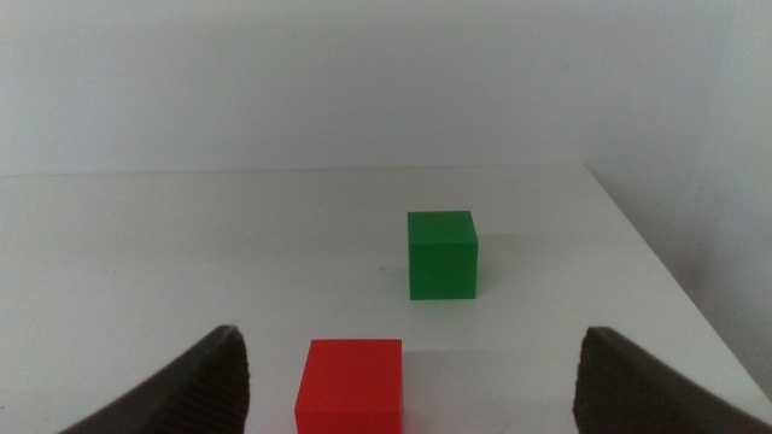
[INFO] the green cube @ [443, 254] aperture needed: 0.05 m
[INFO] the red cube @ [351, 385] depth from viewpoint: 0.27 m
